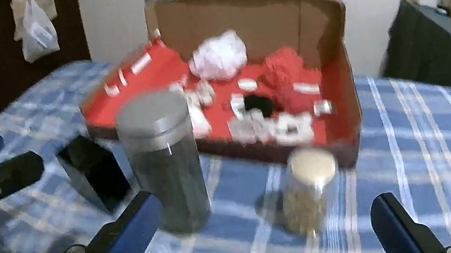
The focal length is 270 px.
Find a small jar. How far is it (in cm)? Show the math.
Position in the image: (308, 191)
Edges: (285, 186), (324, 195)
Size in pixels = √((324 - 285)² + (195 - 186)²) = 40 px
Actual size ≈ 3.1 cm
Distance from the camera = focal length · actual size / size in pixels = 270 · 3.1 / 40 = 20.9 cm
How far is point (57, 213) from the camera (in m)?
0.235
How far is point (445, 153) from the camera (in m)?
0.311
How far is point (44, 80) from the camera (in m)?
0.520
